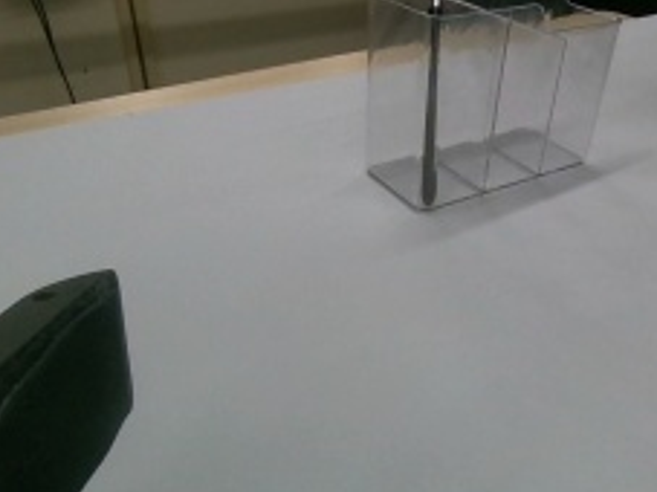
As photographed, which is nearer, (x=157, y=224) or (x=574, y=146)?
(x=157, y=224)

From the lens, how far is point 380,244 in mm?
306

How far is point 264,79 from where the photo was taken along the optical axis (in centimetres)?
55.4

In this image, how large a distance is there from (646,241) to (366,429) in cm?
18.4

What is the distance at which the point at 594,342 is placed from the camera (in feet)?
0.808

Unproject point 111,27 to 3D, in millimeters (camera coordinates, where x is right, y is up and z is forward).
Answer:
(-480, 484, 1419)

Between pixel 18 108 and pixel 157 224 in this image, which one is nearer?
pixel 157 224

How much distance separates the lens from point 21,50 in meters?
1.331

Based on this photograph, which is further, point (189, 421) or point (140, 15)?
point (140, 15)

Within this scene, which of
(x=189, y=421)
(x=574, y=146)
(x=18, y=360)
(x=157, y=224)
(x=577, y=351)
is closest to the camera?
(x=18, y=360)

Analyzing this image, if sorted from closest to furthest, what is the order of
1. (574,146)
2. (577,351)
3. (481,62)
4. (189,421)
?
(189,421), (577,351), (481,62), (574,146)

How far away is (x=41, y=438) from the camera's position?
7.2cm

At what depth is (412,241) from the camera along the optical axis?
0.307 m

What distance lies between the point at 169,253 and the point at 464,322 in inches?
5.59

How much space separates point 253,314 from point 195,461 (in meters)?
0.074

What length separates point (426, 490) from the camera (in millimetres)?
194

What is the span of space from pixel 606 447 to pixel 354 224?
0.161 m

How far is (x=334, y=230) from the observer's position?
31.8 cm

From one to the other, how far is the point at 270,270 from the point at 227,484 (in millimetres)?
112

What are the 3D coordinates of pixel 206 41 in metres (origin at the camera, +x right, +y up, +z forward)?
(-0.296, 0.500, 1.558)

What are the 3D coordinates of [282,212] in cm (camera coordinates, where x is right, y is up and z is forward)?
(-2.4, 1.7, 33.1)

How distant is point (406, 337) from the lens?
25.2cm

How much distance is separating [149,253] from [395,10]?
16.4cm
